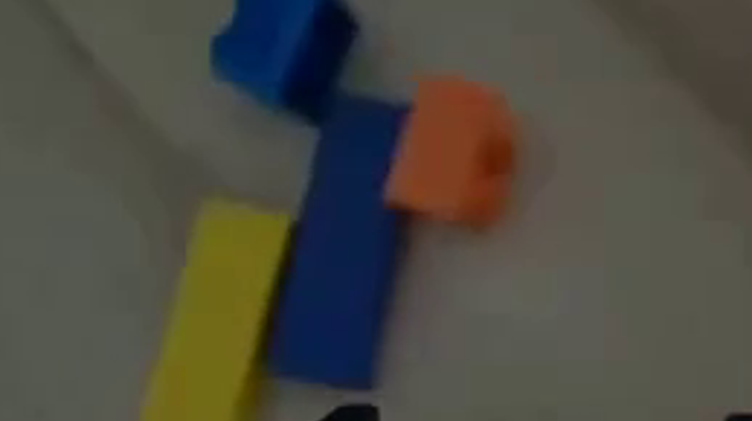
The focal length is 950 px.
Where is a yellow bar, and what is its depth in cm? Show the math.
Position in the image: (210, 338)
Edges: (163, 336), (261, 360)
Apparent size = √((261 - 163)² + (360 - 336)²) = 101 px
True size ≈ 2.7 cm
Depth = focal length · true size / apparent size = 950 · 2.7 / 101 = 25.4 cm
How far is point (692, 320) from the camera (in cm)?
24.3
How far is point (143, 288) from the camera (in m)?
0.263
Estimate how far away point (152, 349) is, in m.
0.261
